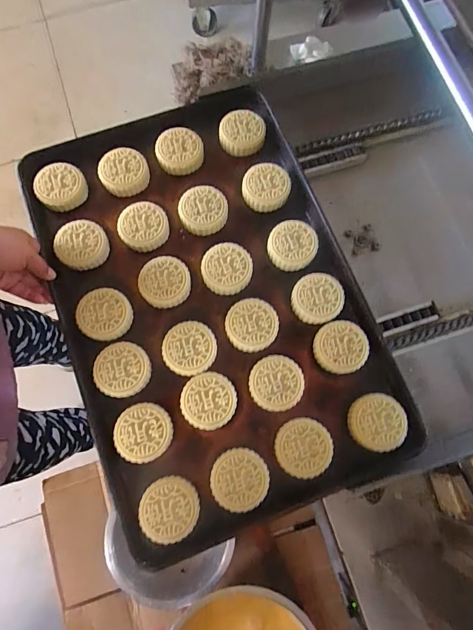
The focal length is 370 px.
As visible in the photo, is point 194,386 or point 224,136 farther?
point 224,136

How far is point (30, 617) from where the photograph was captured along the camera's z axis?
1.05 metres

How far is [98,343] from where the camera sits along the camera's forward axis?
1.670 feet

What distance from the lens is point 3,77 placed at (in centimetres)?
160.4

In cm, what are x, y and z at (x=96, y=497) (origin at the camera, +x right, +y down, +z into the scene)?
(-23.3, 30.5, 61.8)

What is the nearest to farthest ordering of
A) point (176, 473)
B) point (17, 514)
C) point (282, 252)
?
1. point (176, 473)
2. point (282, 252)
3. point (17, 514)

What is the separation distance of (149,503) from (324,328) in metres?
0.32

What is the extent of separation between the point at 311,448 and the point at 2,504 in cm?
109.5

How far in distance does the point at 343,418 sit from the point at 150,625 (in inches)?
18.03

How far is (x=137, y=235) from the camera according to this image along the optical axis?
1.757 ft

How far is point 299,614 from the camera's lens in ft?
1.67

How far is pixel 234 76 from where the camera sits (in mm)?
630

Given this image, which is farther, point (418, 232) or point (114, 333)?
point (418, 232)

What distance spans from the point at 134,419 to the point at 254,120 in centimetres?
48.1

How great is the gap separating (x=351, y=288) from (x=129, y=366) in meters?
0.33

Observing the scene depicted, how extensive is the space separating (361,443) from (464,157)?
49.7cm

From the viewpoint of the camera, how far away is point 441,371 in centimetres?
55.5

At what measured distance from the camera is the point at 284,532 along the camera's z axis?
60.3 centimetres

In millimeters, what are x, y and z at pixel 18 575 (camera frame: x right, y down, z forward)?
(-645, 770, 1092)

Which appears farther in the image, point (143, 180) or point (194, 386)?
point (143, 180)

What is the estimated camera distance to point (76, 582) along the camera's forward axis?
587 mm

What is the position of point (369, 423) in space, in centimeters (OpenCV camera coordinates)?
(17.2, 14.0, 47.4)

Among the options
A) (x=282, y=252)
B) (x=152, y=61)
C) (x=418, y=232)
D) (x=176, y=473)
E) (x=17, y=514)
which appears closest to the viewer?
(x=176, y=473)
